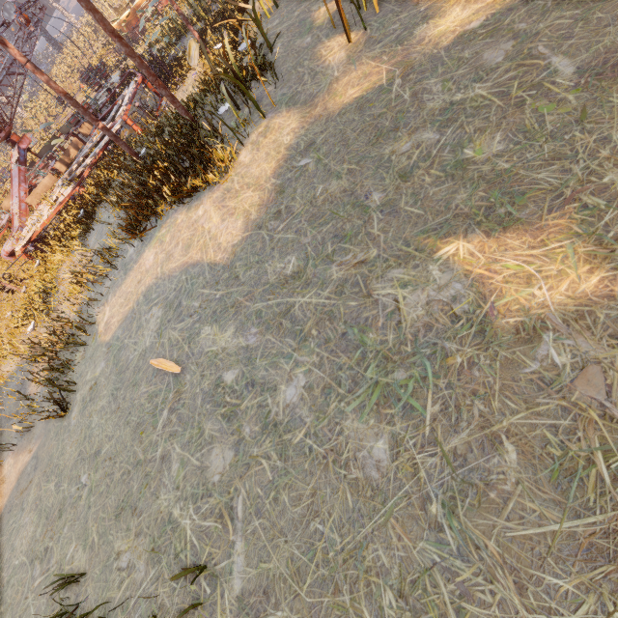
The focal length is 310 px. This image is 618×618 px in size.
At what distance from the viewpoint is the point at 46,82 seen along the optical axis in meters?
6.07

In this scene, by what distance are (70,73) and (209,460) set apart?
2149 inches

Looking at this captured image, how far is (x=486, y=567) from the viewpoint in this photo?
1632mm

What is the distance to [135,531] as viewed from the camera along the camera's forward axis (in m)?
3.01

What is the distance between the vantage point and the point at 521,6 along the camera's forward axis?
3410 millimetres

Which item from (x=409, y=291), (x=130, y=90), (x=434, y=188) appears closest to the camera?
(x=409, y=291)

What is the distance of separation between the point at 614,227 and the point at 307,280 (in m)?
2.36

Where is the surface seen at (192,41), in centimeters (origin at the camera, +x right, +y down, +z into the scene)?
(-125, -288, 333)

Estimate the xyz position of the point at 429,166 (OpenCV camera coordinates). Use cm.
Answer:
(119, -141, 306)

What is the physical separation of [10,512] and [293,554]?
5465 mm

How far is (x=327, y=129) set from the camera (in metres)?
4.30

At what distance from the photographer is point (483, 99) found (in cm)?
308

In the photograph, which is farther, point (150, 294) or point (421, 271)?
point (150, 294)

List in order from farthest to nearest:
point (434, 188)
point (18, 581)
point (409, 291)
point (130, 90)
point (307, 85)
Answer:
point (130, 90) → point (307, 85) → point (18, 581) → point (434, 188) → point (409, 291)

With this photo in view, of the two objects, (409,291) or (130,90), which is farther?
(130,90)

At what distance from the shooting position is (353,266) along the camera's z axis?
2.99 meters

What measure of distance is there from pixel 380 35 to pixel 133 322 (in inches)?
231

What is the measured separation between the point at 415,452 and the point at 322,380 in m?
0.90

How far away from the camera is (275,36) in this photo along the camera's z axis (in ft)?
21.9

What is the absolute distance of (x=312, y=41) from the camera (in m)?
5.70

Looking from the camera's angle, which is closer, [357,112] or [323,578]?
[323,578]

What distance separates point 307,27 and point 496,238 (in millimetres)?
6376

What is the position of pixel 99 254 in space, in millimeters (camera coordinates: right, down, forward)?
(-4548, -1187, 6723)
